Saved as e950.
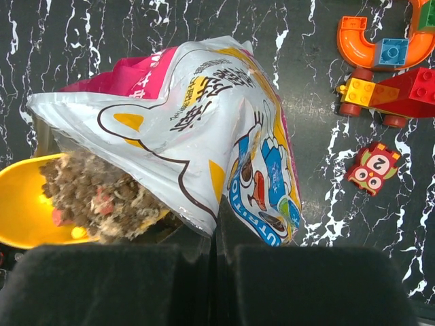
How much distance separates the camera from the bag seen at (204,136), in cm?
It's 12.4 centimetres away.
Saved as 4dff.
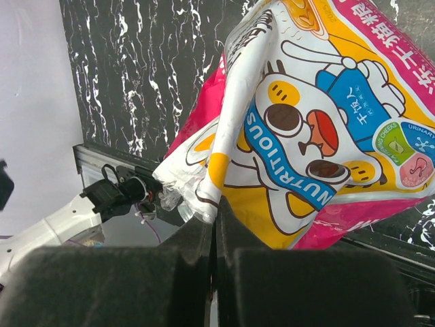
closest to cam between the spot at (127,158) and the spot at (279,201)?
That would be the spot at (279,201).
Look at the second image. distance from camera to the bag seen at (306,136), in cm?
Maybe 16.4 centimetres.
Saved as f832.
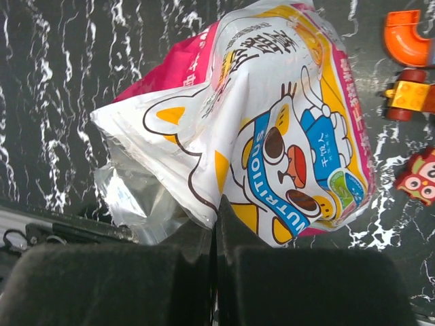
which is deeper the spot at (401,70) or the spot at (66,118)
The spot at (66,118) is further away.
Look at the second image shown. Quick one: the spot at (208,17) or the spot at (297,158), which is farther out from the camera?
The spot at (208,17), it's more distant.
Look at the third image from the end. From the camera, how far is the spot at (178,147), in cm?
The spot at (178,147) sits about 12.1 centimetres away.
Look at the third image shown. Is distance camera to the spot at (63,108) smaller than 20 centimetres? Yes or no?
no
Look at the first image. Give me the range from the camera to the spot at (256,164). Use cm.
17.7 centimetres, roughly.
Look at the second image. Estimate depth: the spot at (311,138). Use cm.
The depth is 16.5 centimetres.
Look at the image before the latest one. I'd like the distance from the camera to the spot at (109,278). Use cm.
About 3.1 centimetres.
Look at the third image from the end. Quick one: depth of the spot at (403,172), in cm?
Maybe 39.5 centimetres.
